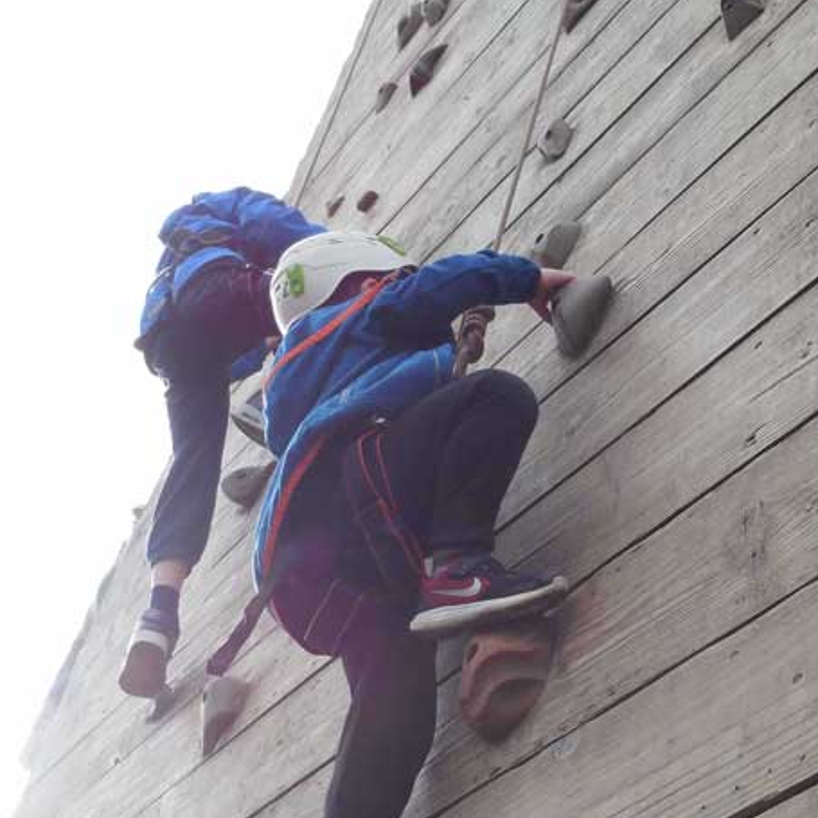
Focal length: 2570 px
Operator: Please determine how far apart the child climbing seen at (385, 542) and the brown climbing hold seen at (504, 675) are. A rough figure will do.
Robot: 0.3 m
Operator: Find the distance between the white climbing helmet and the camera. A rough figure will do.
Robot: 4.2 m
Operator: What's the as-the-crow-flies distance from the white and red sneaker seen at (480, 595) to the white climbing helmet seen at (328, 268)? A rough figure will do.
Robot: 0.9 m
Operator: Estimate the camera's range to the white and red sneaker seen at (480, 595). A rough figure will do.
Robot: 3.5 m
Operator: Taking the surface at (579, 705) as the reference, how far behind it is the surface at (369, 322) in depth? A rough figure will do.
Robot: 0.7 m
